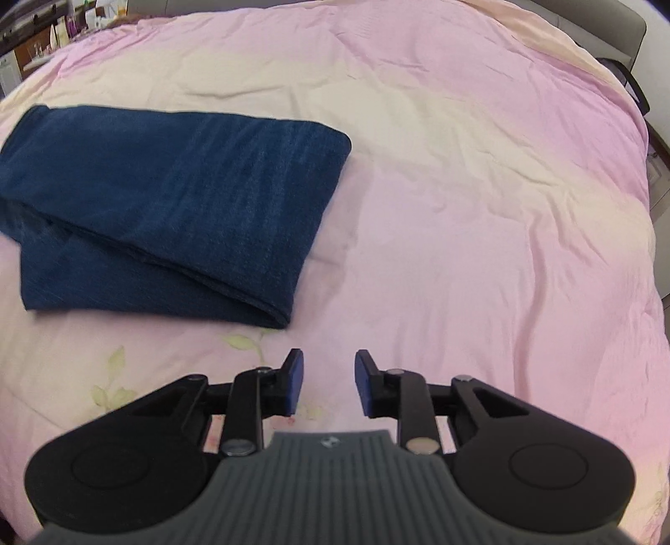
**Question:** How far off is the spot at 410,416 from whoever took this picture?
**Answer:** 70 millimetres.

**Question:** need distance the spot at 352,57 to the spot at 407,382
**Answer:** 572 millimetres.

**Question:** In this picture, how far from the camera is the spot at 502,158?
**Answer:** 386 millimetres.

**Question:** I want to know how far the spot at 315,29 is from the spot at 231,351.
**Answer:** 655 millimetres.

